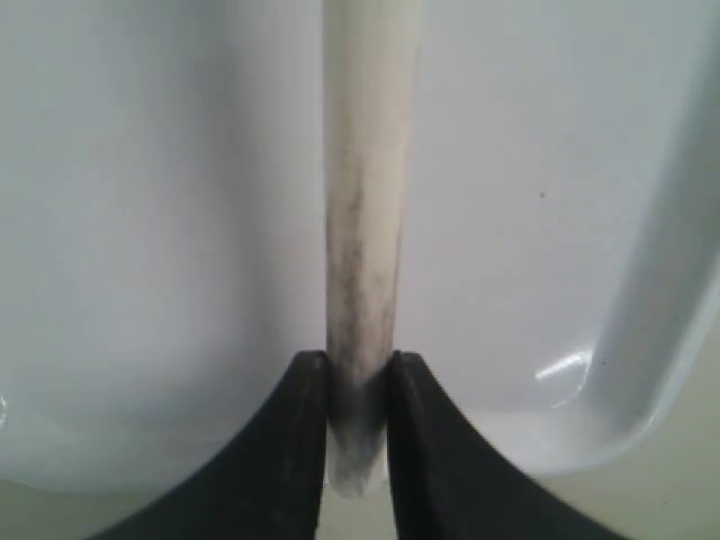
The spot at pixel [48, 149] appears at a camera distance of 119 mm.
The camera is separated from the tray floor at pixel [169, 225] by 130 mm.
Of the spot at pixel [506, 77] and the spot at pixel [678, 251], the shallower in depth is the spot at pixel [506, 77].
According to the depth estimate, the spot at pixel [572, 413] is 168 mm from the camera.
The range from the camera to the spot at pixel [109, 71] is 111 mm.
